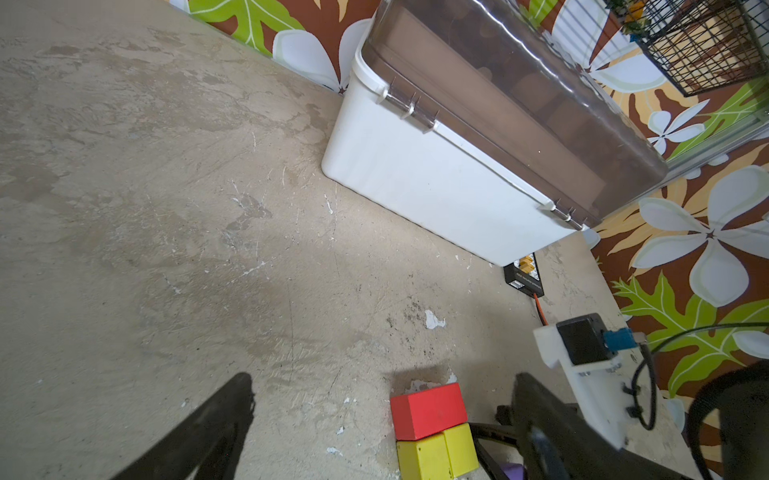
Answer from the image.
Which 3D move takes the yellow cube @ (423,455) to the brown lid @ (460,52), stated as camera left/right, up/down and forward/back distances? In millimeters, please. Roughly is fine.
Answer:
32 millimeters right, 295 millimeters up, 10 millimeters forward
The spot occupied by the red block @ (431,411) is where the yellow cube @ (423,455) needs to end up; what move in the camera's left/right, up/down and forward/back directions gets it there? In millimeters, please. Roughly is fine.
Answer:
10 millimeters right, 20 millimeters up, 20 millimeters forward
